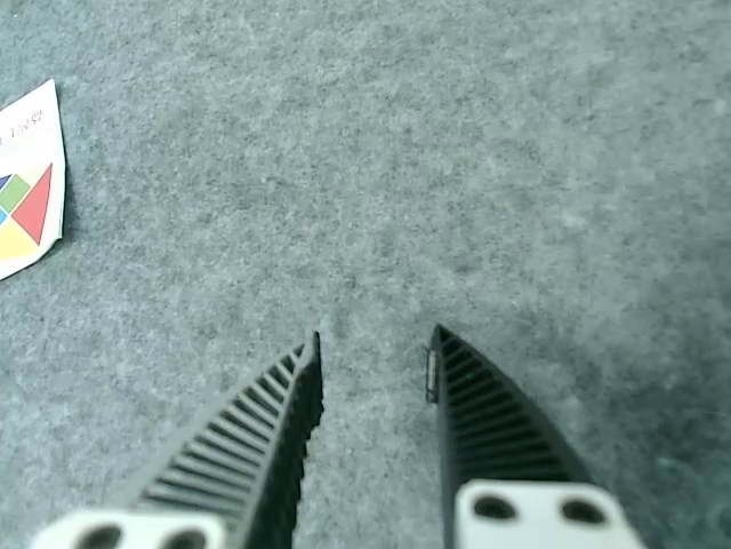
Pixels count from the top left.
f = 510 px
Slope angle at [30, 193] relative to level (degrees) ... 2
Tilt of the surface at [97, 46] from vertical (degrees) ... 90
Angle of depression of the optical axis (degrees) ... 65
